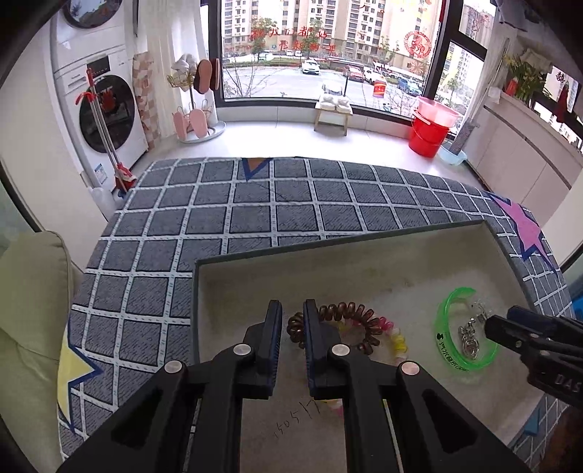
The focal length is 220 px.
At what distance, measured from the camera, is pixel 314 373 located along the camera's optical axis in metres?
0.07

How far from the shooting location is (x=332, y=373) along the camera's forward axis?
0.219 feet

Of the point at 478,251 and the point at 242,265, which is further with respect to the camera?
the point at 478,251

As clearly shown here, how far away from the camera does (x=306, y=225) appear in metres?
0.19

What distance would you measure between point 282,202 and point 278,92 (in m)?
1.75

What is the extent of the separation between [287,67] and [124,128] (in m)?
1.24

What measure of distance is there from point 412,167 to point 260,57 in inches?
54.57

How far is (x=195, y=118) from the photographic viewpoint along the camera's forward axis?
3.988ft

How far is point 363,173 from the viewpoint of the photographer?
23.6 centimetres

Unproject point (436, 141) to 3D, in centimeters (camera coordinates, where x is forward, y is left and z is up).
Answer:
(132.6, -109.6, 82.4)

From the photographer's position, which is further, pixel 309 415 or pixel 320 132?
pixel 320 132

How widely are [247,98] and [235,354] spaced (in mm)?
1892

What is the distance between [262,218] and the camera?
188 millimetres

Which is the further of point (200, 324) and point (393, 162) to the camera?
point (393, 162)

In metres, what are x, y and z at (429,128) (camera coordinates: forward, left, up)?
(1.276, -1.006, 0.897)

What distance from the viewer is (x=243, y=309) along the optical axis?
0.13 metres

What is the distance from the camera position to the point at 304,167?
23.3cm

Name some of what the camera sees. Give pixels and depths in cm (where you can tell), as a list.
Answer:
- checked mat (218, 226): 18.0 cm
- shallow beige box (328, 251): 15.1 cm
- yellow star (72, 367)
- green bangle (442, 309)
- brown spiral hair tie (350, 309)
- washing machine (105, 112)
